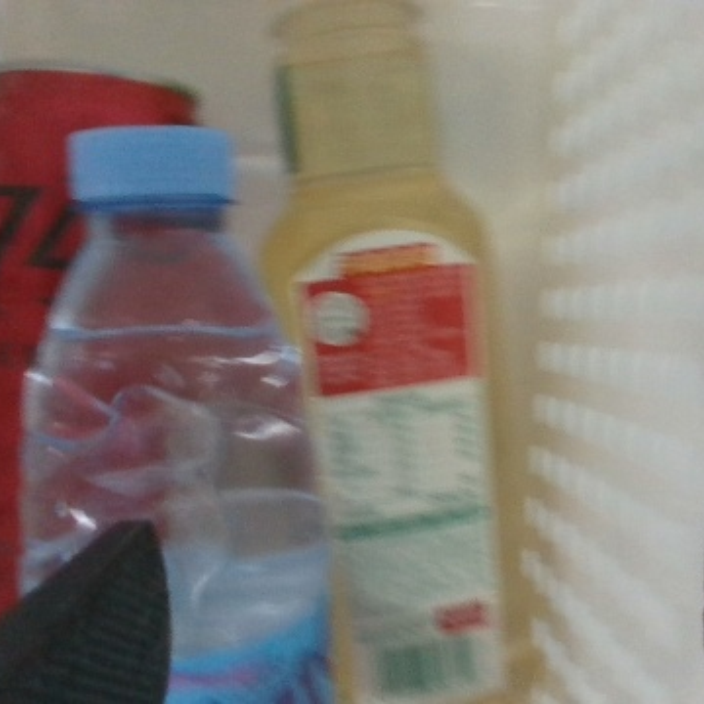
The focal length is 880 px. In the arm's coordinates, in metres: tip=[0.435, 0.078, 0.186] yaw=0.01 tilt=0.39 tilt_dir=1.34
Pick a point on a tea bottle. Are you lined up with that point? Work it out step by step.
Tea bottle: pixel (386, 392)
Where the gripper would land: (396, 486)
Offset right in the image ~ -0.003 m
Offset up in the image ~ 0.023 m
Image right, in the arm's axes = (cos(yaw), sin(yaw)) = (cos(0.01), sin(0.01)) = (1.000, 0.010)
Image up, in the arm's axes = (-sin(yaw), cos(yaw)) = (-0.010, 1.000)
Move = offset right * image right + offset up * image up = -0.003 * (1.000, 0.010) + 0.023 * (-0.010, 1.000) = (-0.003, 0.023) m
Target = tip + move = (0.435, 0.078) + (-0.003, 0.023) = (0.432, 0.101) m
Length of the move = sqrt((-0.003)**2 + 0.023**2) = 0.023 m
Lined up (within 0.02 m)? 0.023 >= 0.02, so no
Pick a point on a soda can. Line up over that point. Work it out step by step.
Soda can: pixel (14, 233)
Where the gripper would land: (396, 486)
Offset right in the image ~ -0.092 m
Offset up in the image ~ 0.066 m
Image right, in the arm's axes = (cos(yaw), sin(yaw)) = (cos(0.01), sin(0.01)) = (1.000, 0.010)
Image up, in the arm's axes = (-sin(yaw), cos(yaw)) = (-0.010, 1.000)
Move = offset right * image right + offset up * image up = -0.092 * (1.000, 0.010) + 0.066 * (-0.010, 1.000) = (-0.093, 0.065) m
Target = tip + move = (0.435, 0.078) + (-0.093, 0.065) = (0.342, 0.143) m
Length of the move = sqrt((-0.093)**2 + 0.065**2) = 0.113 m
Lined up before moving (within 0.02 m)? 0.113 >= 0.02, so no
